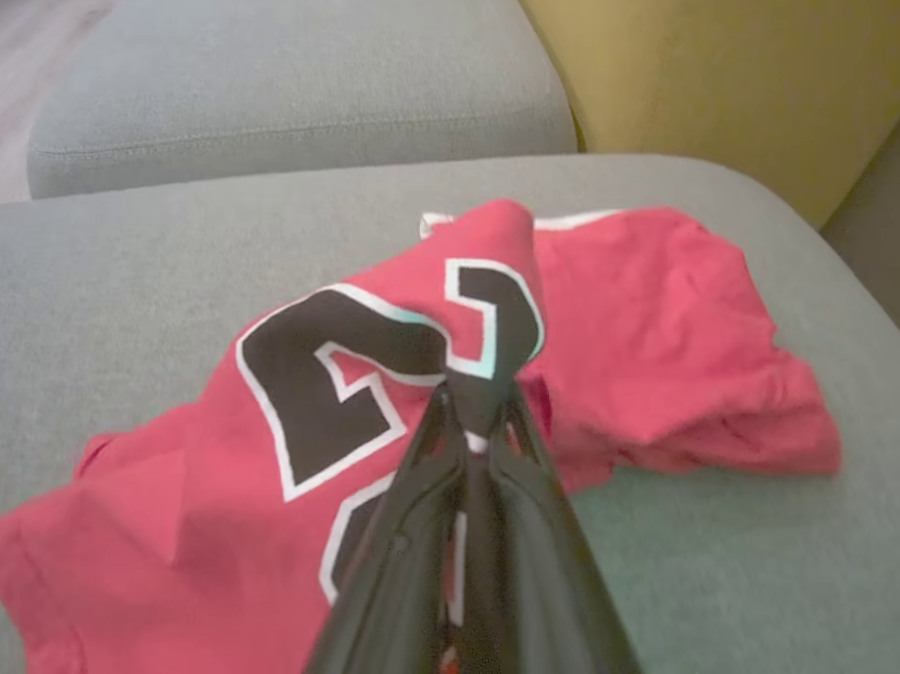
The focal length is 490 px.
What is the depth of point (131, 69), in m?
0.471
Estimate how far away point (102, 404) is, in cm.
21.4
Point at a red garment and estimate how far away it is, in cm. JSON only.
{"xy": [163, 567], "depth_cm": 14.1}
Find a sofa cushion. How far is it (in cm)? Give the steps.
Position in the image: (275, 61)
Edges: (64, 78), (536, 37)
Apparent span = sqrt((536 - 64)^2 + (78 - 37)^2) = 474 px
Actual span ≈ 49.2 cm
Depth = focal length * actual span / apparent span = 490 * 49.2 / 474 = 50.9 cm
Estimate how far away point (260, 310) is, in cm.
24.9
